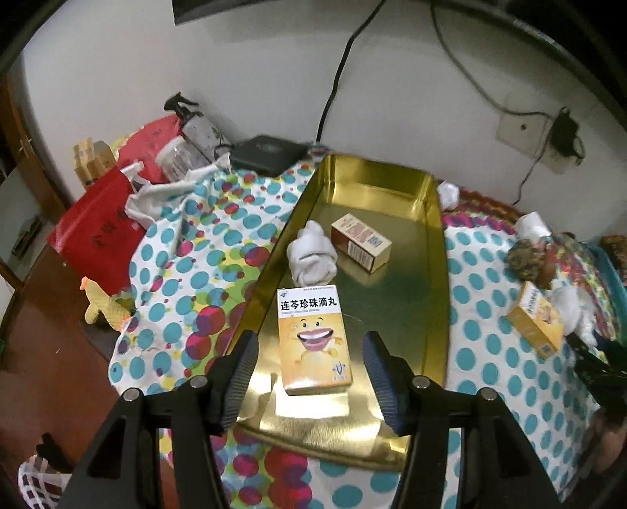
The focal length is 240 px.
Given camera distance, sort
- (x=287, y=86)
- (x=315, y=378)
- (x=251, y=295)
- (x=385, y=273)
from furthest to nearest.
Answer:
1. (x=287, y=86)
2. (x=385, y=273)
3. (x=251, y=295)
4. (x=315, y=378)

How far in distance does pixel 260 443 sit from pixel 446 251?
0.236 m

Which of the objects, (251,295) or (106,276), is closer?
(251,295)

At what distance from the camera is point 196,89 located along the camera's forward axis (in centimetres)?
36.0

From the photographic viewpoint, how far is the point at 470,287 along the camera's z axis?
237mm

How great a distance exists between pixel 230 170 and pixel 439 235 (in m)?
0.332

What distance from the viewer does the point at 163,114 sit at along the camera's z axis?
0.421 meters

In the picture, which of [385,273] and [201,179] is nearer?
[385,273]

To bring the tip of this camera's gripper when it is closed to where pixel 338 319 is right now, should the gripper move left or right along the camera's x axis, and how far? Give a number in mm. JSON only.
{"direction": "right", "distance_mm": 23}

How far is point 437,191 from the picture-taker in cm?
25.5

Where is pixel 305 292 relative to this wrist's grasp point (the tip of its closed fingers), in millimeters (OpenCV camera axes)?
(-3, -16, 70)

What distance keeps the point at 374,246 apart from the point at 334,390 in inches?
5.46

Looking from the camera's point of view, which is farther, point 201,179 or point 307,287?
point 201,179

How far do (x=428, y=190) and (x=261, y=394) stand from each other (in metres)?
0.315

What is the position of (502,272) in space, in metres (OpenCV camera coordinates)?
(0.259, 0.004, 0.246)

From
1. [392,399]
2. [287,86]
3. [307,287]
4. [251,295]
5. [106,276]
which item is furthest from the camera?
[287,86]

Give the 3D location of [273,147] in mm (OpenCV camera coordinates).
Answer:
(-64, -217, 385)

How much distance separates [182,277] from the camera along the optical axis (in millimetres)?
260

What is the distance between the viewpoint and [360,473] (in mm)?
140

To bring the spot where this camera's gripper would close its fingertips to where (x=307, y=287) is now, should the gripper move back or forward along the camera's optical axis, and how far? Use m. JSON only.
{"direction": "forward", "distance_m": 0.073}

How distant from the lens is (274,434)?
163 mm

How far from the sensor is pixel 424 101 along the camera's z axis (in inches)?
10.85

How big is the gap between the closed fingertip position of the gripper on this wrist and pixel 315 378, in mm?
51

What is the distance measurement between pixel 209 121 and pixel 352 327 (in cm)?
46.2

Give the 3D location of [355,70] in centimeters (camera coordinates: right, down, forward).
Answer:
(7.2, -31.2, 27.5)

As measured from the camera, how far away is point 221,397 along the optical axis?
0.065m

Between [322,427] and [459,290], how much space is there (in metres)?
0.205
